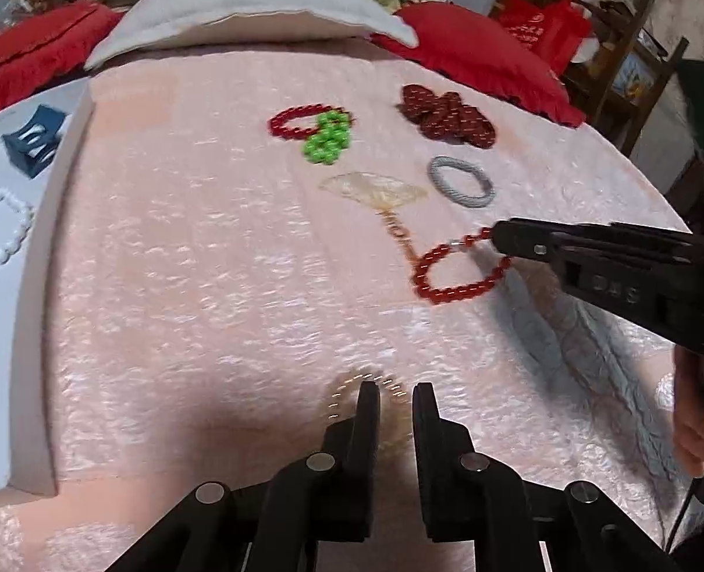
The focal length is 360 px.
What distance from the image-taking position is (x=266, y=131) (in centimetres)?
26.0

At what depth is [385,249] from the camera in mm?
207

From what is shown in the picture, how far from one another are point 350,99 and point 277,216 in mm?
194

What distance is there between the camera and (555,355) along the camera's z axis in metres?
0.186

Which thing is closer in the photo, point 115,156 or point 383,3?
point 115,156

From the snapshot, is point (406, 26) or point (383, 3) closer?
point (406, 26)

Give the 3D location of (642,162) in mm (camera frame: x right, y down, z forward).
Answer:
(1248, -579, 1121)

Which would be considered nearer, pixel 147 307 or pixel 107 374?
pixel 107 374

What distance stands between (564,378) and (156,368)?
0.702 ft

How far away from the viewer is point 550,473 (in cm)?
14.0

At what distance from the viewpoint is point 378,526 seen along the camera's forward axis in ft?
0.382

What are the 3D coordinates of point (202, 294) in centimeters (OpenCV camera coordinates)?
(-7.3, 0.3, 16.4)

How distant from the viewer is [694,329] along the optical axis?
75mm

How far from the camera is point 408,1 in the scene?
804mm

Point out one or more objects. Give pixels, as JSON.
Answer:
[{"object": "blue openwork clip", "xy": [33, 139]}]

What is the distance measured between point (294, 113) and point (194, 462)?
0.268m

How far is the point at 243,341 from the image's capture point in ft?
0.506

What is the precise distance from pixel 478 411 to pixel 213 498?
5.12 inches
